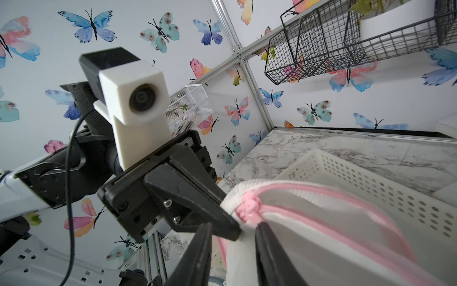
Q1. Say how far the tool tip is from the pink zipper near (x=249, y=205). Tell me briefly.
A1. 1.9 cm, roughly.

